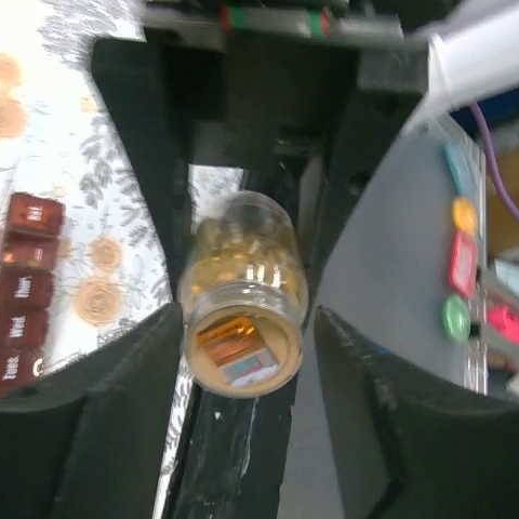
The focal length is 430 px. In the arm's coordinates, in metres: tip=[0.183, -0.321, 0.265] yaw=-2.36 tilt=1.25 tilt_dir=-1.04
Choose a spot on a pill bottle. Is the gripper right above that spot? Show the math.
Pill bottle: at (242, 285)
Spot straight below the gripper: (248, 314)
Offset right in the picture ≈ -0.011 m
Offset up in the picture ≈ 0.006 m
Picture right, in the arm's axes = (cos(yaw), sin(yaw)) = (cos(-2.36), sin(-2.36)) = (-0.710, -0.704)
Picture up, in the arm's axes = (-sin(yaw), cos(yaw)) = (0.704, -0.710)
Move = offset right × picture right + offset up × picture up = -0.011 × (-0.710, -0.704) + 0.006 × (0.704, -0.710) = (0.012, 0.003) m
New position = tip + move = (0.183, -0.321) + (0.012, 0.003) = (0.195, -0.318) m
Distance to move = √(0.012² + 0.003²) = 0.012 m
Lined up (within 0.02 m)? 0.012 < 0.02, so yes
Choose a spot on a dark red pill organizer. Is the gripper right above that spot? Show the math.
Dark red pill organizer: at (24, 249)
Spot straight below the gripper: (248, 314)
Offset right in the picture ≈ -0.042 m
Offset up in the picture ≈ 0.073 m
Picture right, in the arm's axes = (cos(yaw), sin(yaw)) = (cos(-2.36), sin(-2.36)) = (-0.710, -0.704)
Picture up, in the arm's axes = (-sin(yaw), cos(yaw)) = (0.704, -0.710)
Move = offset right × picture right + offset up × picture up = -0.042 × (-0.710, -0.704) + 0.073 × (0.704, -0.710) = (0.081, -0.022) m
New position = tip + move = (0.183, -0.321) + (0.081, -0.022) = (0.264, -0.343) m
Distance to move = √(0.081² + (-0.022)²) = 0.084 m
Lined up (within 0.02 m)? 0.084 ≥ 0.02, so no
